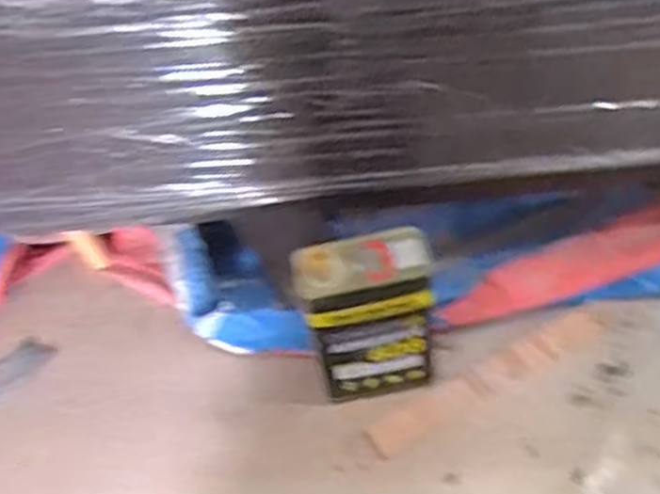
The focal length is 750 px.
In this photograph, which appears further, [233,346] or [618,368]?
[233,346]

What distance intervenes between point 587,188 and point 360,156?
41.6 cm

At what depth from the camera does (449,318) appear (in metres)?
1.131

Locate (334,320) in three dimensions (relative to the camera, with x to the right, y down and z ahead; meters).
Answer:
(0.007, 0.095, 0.958)

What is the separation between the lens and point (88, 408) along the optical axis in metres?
1.216

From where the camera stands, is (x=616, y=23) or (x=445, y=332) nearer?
(x=616, y=23)

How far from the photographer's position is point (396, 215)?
126.5cm

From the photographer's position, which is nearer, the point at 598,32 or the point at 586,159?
the point at 598,32

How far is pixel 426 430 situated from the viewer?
3.363ft

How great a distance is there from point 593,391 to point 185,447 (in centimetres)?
60.5

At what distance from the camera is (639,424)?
0.997 metres

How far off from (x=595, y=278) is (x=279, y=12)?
0.610 meters

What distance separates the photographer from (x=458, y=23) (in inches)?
37.60

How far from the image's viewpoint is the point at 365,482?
101.5cm

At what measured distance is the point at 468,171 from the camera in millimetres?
1096

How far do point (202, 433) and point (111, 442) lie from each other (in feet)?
0.511

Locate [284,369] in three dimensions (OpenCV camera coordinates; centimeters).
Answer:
(-6.9, 19.0, 115.0)

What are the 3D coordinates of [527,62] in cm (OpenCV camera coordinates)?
(26.0, -24.1, 99.2)

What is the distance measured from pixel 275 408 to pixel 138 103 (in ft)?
1.574

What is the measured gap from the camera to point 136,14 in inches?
37.34

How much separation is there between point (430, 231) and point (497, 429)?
40.1 centimetres

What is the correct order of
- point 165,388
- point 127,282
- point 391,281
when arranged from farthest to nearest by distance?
point 127,282 → point 165,388 → point 391,281

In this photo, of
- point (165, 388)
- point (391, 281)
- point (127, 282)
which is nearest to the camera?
point (391, 281)
